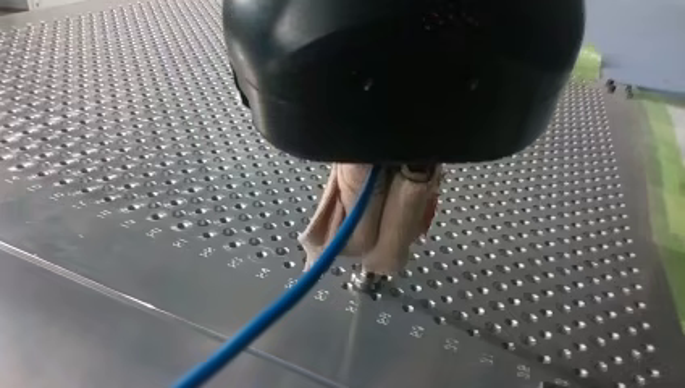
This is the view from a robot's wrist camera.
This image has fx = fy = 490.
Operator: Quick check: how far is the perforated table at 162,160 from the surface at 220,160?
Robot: I get 4.5 cm.
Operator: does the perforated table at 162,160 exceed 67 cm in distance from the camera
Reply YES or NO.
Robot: NO
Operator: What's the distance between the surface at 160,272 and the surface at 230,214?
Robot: Around 7.2 cm, point to point.
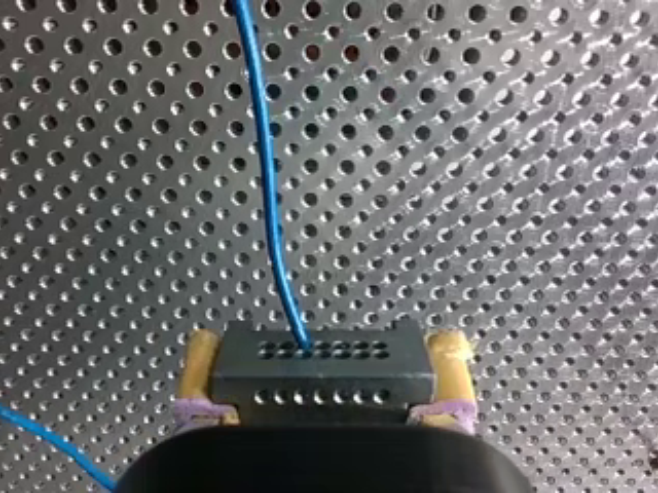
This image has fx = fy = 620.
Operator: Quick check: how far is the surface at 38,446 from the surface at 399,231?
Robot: I get 30.5 cm.
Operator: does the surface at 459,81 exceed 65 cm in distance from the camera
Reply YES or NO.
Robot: NO
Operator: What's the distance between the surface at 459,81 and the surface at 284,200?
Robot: Around 11.3 cm, point to point.
